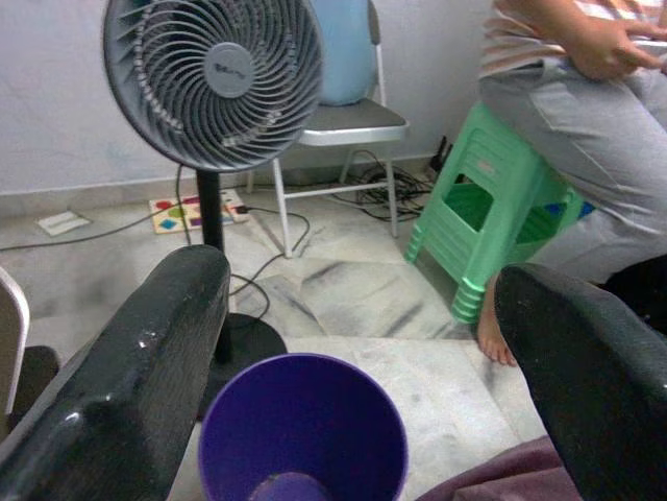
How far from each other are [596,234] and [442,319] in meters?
0.473

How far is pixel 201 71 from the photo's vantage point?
1.640 ft

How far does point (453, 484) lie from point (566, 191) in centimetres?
75.3

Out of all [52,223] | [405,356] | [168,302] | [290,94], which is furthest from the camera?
[52,223]

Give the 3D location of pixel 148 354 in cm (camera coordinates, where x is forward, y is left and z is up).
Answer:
(6.0, 2.7, -1.5)

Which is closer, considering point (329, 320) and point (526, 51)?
point (526, 51)

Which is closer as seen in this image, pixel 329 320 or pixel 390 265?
pixel 329 320

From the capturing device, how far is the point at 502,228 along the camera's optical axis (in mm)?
1047

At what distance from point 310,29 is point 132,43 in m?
0.208

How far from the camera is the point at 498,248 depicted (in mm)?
1071

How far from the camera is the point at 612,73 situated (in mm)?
777

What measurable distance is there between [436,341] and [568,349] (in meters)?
1.094

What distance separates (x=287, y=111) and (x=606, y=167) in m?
0.631

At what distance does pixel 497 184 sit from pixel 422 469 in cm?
67.2

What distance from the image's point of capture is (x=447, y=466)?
2.841 feet

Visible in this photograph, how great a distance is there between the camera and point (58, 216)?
1.284m

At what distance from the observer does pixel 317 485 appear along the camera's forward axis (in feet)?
2.562

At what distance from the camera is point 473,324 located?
118.6cm

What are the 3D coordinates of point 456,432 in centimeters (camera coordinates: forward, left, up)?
(92.7, -26.3, -39.9)

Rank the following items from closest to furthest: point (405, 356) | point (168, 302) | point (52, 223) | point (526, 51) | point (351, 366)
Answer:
point (168, 302) < point (351, 366) < point (526, 51) < point (405, 356) < point (52, 223)

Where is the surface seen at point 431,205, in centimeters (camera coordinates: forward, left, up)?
(124.7, -27.9, 13.2)

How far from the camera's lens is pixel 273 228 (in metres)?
1.398

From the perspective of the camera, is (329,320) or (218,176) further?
(329,320)
